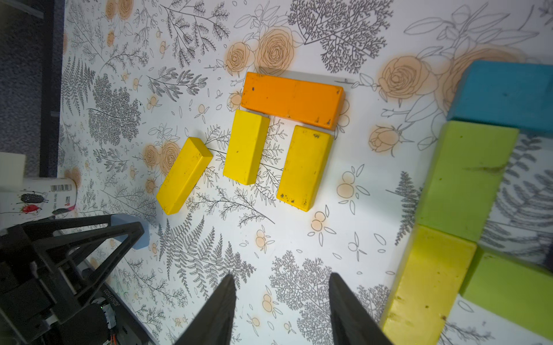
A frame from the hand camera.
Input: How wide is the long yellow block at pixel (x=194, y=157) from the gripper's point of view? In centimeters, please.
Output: 3.3 cm
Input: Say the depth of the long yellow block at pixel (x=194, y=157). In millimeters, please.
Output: 203 mm
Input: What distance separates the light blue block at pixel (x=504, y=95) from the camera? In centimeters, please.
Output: 10.1 cm
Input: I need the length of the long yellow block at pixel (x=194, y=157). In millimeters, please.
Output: 92 mm
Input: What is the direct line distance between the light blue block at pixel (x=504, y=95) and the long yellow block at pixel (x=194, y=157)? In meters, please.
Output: 0.231 m
